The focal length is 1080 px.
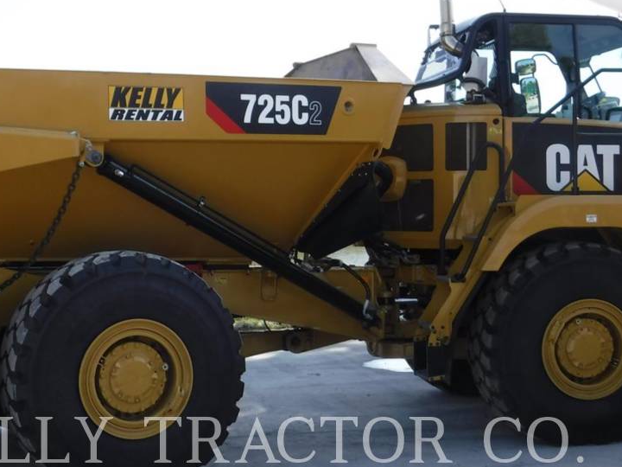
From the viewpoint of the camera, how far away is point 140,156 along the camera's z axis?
568cm

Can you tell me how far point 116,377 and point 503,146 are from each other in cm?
283

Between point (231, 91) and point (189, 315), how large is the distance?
122 cm

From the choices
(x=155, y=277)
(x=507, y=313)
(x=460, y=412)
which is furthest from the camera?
(x=460, y=412)

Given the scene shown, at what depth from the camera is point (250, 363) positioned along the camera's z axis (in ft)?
31.0

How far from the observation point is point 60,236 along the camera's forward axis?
596 centimetres

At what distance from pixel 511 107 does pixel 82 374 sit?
3171 mm

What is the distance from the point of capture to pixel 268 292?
20.8ft

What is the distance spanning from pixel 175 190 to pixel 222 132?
1.39 feet

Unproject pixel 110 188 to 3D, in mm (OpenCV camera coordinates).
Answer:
(-1086, -245, 5758)

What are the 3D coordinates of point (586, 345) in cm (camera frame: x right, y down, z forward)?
(159, 65, 645)

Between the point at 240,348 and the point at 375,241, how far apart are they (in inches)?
69.6

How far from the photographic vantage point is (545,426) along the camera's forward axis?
6467 mm

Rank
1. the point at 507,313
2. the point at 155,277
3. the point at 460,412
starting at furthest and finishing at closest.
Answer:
the point at 460,412 > the point at 507,313 > the point at 155,277

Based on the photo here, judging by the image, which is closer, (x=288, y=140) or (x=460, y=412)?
(x=288, y=140)

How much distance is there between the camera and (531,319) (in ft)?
20.8

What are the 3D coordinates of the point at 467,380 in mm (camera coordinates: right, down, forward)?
(1134, 1070, 7999)

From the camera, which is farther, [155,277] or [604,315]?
[604,315]

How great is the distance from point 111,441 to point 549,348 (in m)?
2.65

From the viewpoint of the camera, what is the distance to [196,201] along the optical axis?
19.4 feet

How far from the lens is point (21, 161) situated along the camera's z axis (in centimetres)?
518

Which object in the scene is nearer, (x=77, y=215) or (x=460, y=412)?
(x=77, y=215)

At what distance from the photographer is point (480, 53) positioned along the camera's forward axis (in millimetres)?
6925
